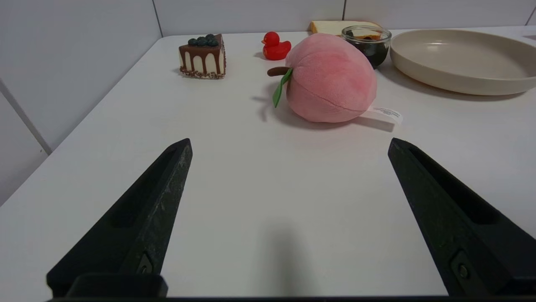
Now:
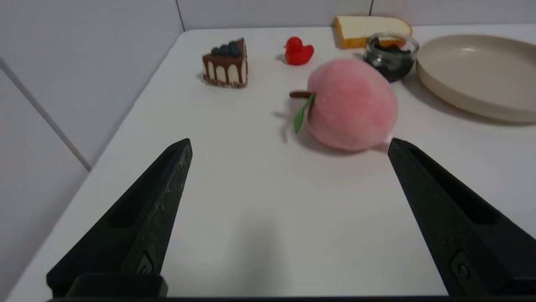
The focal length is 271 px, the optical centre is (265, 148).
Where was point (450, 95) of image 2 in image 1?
[426, 74]
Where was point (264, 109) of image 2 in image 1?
[243, 95]
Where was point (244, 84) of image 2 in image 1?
[222, 75]
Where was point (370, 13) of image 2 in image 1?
[343, 18]
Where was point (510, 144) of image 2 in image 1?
[488, 116]
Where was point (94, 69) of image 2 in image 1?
[60, 50]
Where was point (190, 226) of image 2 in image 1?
hidden
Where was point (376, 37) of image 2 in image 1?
[349, 29]
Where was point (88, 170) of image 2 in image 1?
[47, 153]
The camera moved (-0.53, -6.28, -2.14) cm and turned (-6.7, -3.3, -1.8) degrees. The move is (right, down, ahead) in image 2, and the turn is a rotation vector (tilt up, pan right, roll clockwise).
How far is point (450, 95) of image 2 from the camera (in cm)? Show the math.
Same point in image 1: (426, 74)
Lens distortion: small
With the camera's turn undone = (426, 74) rotated by (6.7, 3.3, 1.8) degrees = (458, 41)
Disparity in y = 41 − 95 = -54 px
Pixels from centre = 41 − 148 = -107 px
Depth = (focal length × move down − pixels from centre × move ahead) / disparity = (271 × (-6.28) − (-107) × (-2.14)) / (-54) = (-1701.88 − 228.98) / (-54) = -1930.86 / (-54) = 35.8 cm
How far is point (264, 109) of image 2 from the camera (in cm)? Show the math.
Same point in image 1: (243, 95)
Lens distortion: small
With the camera's turn undone = (243, 95) rotated by (6.7, 3.3, 1.8) degrees = (260, 61)
Disparity in y = 61 − 109 = -48 px
Pixels from centre = 61 − 148 = -87 px
Depth = (focal length × move down − pixels from centre × move ahead) / disparity = (271 × (-6.28) − (-87) × (-2.14)) / (-48) = (-1701.88 − 186.18) / (-48) = -1888.06 / (-48) = 39.3 cm
